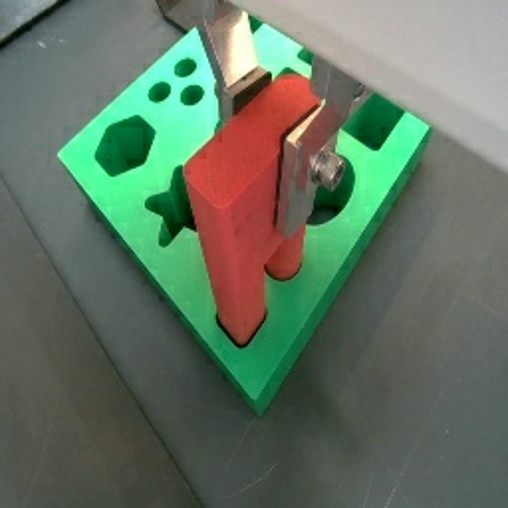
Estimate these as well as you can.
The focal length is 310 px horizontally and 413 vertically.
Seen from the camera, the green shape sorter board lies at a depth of 30.5cm.
